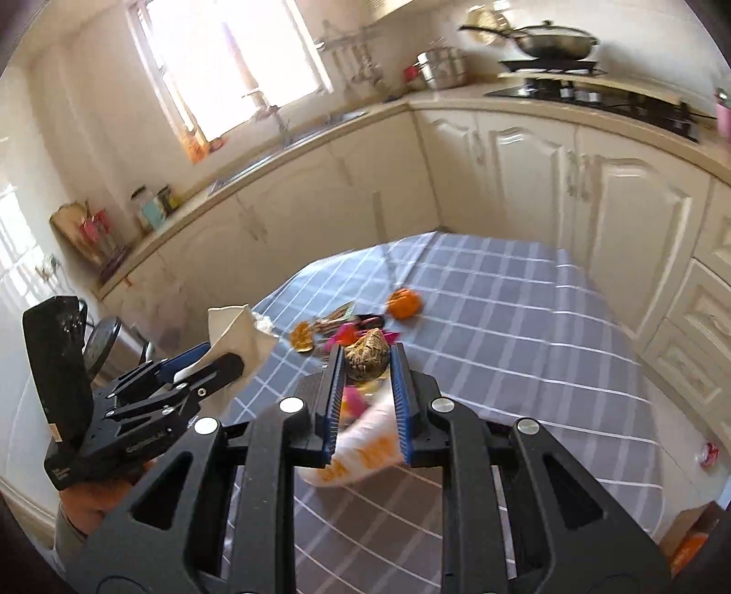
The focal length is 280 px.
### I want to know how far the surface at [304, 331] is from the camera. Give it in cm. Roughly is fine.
I'd say 35 centimetres.

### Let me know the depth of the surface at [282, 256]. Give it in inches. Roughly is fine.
About 49 inches from the camera.

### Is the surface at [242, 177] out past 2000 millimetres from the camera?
Nope

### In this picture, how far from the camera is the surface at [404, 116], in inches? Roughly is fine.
About 44 inches.

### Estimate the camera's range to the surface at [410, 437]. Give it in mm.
The depth is 71 millimetres.

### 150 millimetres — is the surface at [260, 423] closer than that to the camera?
Yep

